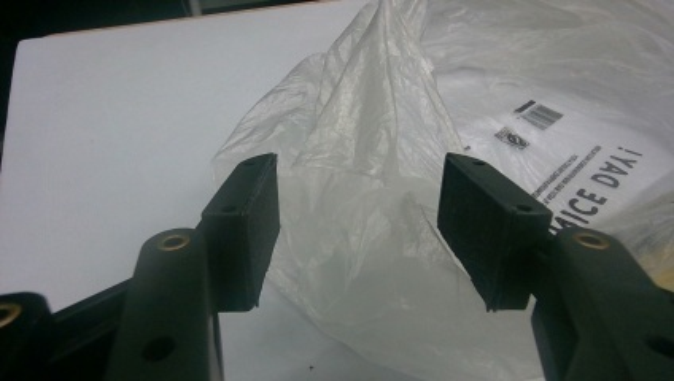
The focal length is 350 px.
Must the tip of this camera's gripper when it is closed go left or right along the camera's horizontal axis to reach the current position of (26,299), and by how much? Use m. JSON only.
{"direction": "left", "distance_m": 0.059}

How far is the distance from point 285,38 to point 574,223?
28.8 centimetres

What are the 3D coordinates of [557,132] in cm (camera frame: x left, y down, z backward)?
(-16.1, -4.3, -25.1)

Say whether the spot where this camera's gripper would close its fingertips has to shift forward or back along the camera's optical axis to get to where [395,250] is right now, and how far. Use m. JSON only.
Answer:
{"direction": "forward", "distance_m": 0.049}

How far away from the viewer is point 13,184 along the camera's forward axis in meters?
0.186

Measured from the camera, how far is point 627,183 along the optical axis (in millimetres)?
217

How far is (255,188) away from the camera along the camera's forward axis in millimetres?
88

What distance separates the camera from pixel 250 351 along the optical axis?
0.442 feet

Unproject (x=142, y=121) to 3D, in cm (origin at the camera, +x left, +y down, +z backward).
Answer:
(13.2, -4.7, -23.2)

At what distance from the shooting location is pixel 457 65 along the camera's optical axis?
31.2 cm

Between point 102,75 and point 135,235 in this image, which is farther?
point 102,75

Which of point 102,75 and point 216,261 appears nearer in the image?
point 216,261

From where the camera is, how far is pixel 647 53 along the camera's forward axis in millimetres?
254

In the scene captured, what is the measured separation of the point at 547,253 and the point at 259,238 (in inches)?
2.60

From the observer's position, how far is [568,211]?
0.645 ft

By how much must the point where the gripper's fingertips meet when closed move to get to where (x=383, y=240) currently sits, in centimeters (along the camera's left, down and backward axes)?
(-1.7, 2.8, -5.2)

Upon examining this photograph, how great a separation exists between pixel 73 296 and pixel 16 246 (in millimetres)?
45

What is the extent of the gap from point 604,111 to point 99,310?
13.28 inches

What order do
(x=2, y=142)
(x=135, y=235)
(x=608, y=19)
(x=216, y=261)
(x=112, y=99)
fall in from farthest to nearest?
(x=608, y=19), (x=112, y=99), (x=2, y=142), (x=135, y=235), (x=216, y=261)

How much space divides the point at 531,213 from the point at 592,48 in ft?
0.932

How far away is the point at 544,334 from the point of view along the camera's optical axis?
0.232 ft

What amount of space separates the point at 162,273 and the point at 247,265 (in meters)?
0.019

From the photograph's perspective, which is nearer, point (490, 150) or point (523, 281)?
point (523, 281)

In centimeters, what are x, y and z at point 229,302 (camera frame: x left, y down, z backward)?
(2.5, 2.6, -8.1)

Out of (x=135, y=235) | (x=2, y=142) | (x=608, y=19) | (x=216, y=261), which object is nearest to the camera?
(x=216, y=261)

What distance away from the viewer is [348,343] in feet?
0.450

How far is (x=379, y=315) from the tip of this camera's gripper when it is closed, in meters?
0.069
